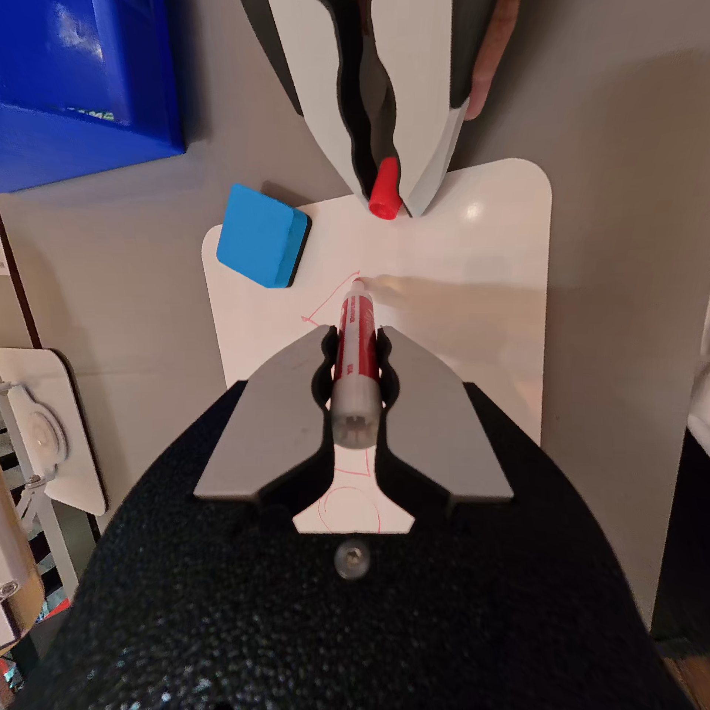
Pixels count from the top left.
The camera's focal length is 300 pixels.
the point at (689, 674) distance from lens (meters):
0.628
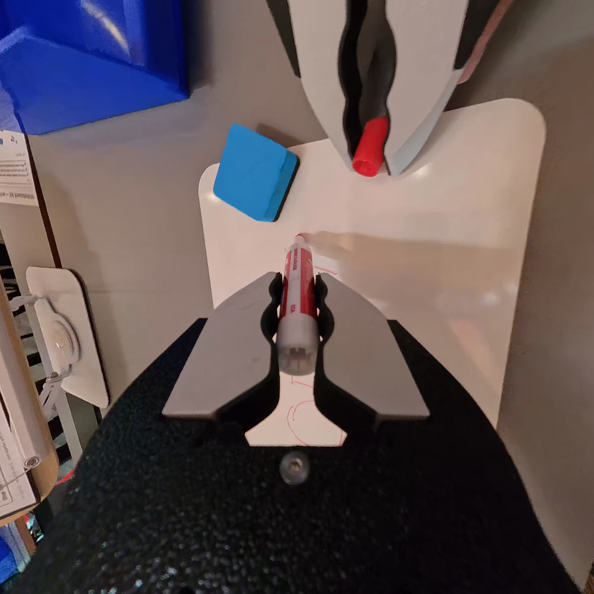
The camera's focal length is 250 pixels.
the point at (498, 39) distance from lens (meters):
0.122
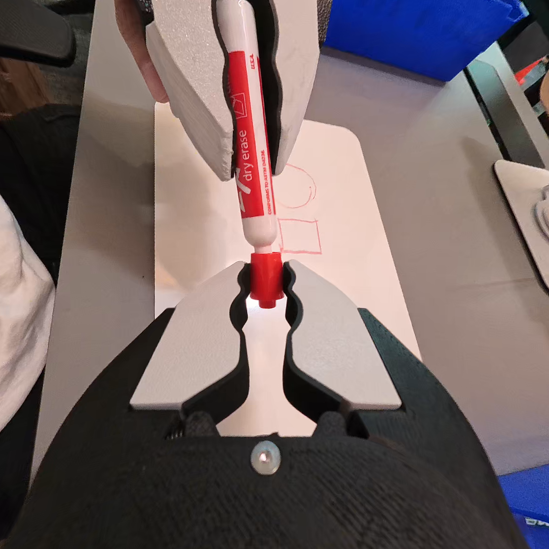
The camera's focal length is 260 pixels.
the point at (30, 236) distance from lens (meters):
0.251
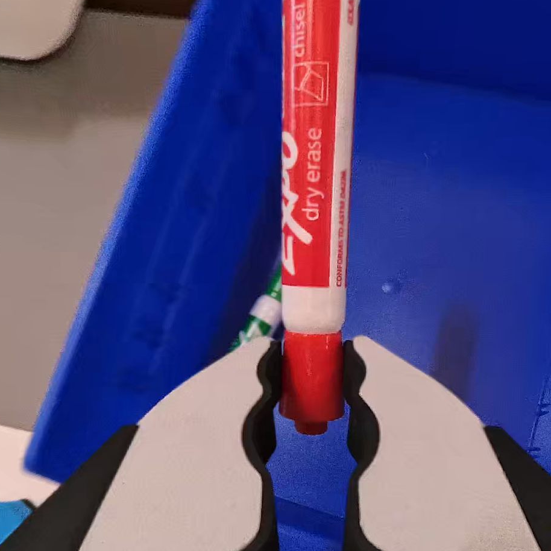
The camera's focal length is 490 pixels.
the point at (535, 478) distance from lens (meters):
0.074
